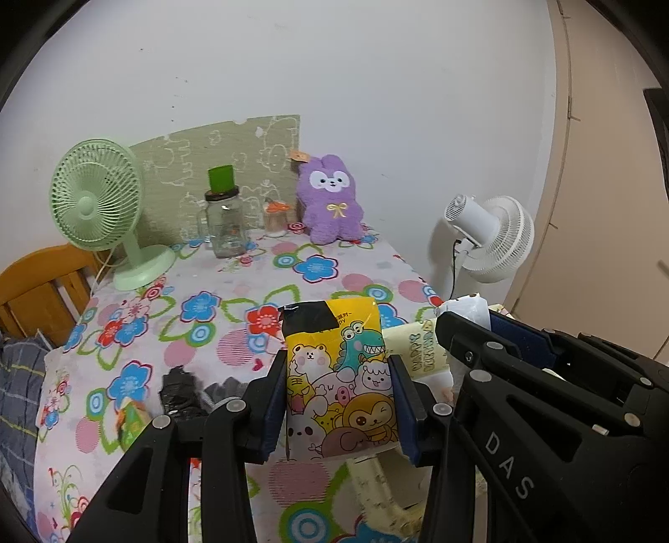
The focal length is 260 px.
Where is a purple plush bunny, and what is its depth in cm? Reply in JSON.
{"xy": [326, 187], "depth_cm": 52.3}
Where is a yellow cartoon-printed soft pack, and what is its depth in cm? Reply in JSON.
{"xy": [340, 409], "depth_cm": 9.3}
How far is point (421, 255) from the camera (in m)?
0.86
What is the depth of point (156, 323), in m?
0.34
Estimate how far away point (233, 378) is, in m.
0.26
